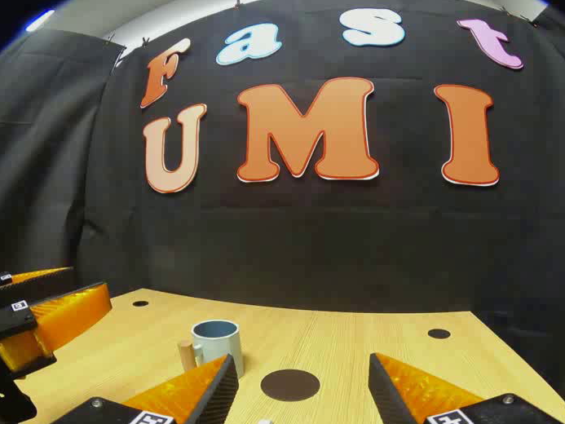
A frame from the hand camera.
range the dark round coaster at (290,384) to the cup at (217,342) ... 12.4 centimeters
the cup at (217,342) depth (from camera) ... 29.5 centimeters
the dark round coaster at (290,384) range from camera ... 28.9 centimeters
